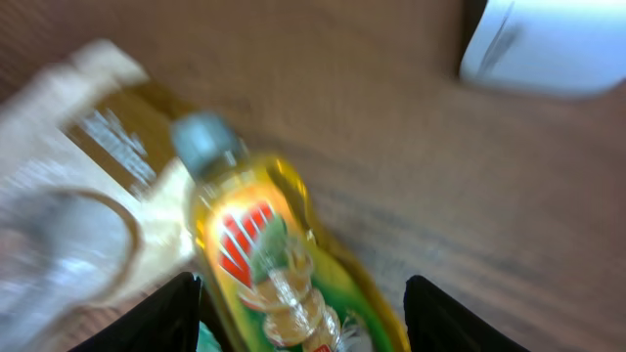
Query: tcp to the bottle along the approach axis, how far
No need to be exact.
Result: 1 centimeter
Query: in gripper-cam coordinates, is the bottle an up move or a down move?
Result: Down
